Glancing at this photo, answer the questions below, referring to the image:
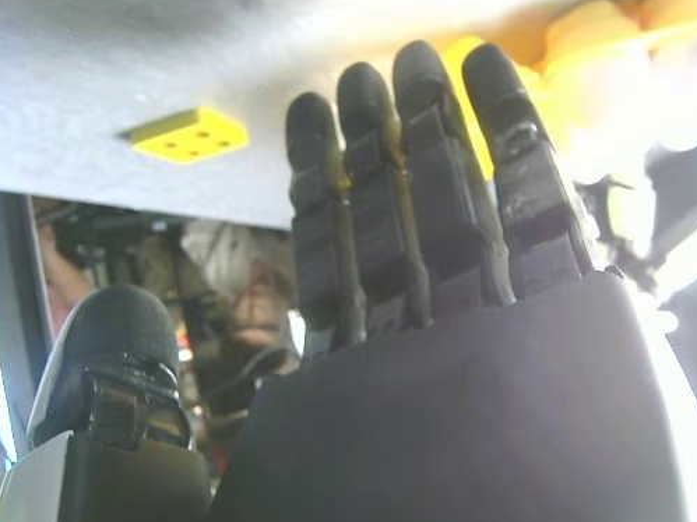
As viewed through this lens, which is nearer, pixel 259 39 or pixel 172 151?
pixel 259 39

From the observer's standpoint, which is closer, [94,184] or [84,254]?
[94,184]

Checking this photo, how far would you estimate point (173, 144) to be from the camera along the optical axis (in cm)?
22.0

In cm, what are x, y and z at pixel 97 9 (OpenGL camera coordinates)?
(-7.0, 7.1, -13.2)

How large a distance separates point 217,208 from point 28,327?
0.619 ft

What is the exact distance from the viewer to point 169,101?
7.63 inches

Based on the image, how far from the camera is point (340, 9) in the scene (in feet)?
0.511

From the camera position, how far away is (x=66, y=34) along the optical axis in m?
0.140

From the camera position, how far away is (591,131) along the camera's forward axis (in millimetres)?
186

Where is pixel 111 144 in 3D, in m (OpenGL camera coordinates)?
(-0.110, 0.054, -0.220)

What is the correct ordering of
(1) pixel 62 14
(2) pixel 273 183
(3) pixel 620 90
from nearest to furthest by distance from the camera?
(1) pixel 62 14
(3) pixel 620 90
(2) pixel 273 183

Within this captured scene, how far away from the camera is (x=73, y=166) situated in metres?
0.236

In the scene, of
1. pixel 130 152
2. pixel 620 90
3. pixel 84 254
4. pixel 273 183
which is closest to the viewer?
pixel 620 90

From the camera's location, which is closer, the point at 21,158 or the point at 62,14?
the point at 62,14

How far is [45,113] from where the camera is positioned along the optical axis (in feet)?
0.595

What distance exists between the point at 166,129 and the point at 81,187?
92 mm

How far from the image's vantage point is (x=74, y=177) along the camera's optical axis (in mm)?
249

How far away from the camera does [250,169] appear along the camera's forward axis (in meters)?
0.303

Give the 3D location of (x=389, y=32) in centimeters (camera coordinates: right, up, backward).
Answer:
(1.6, 8.8, -17.6)

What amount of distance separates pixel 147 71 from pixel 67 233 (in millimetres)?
640

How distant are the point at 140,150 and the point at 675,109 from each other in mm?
246

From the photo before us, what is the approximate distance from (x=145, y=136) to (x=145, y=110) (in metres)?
0.017

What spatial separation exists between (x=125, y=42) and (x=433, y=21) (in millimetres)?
108
